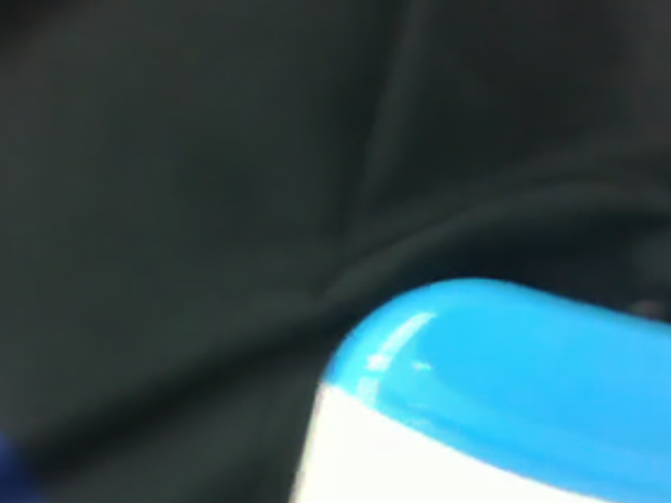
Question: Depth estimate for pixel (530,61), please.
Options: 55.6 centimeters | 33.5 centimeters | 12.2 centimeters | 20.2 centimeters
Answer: 33.5 centimeters

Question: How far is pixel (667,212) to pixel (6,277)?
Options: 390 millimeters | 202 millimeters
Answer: 202 millimeters

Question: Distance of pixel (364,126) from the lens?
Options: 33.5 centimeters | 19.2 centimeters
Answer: 33.5 centimeters

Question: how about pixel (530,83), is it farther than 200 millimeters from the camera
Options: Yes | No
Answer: Yes

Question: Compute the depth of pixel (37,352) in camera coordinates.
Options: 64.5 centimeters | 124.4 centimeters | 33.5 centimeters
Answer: 33.5 centimeters

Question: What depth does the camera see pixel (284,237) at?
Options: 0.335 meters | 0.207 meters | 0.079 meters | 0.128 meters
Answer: 0.335 meters

